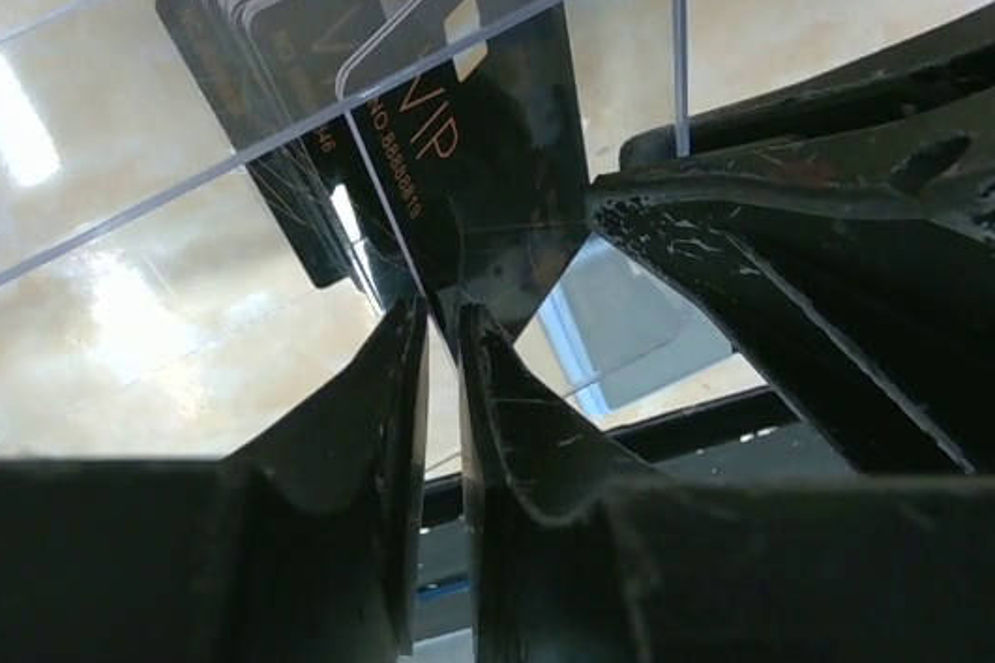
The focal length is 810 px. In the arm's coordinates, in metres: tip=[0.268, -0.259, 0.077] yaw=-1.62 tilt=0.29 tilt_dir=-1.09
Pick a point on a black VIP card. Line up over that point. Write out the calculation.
Black VIP card: at (476, 154)
Spot straight below the gripper: (437, 322)
Gap right in the picture ≈ 0.010 m
Gap up in the picture ≈ 0.031 m
Picture right, in the arm's axes = (cos(yaw), sin(yaw)) = (cos(-1.62), sin(-1.62)) = (-0.049, -0.999)
Picture up, in the arm's axes = (-sin(yaw), cos(yaw)) = (0.999, -0.049)
Move = gap right × picture right + gap up × picture up = 0.010 × (-0.049, -0.999) + 0.031 × (0.999, -0.049) = (0.030, -0.012) m
New position = tip + move = (0.268, -0.259) + (0.030, -0.012) = (0.298, -0.271) m
Length of the move = √(0.030² + (-0.012)²) = 0.032 m
Lined up before the move (within 0.02 m)? 0.032 ≥ 0.02, so no
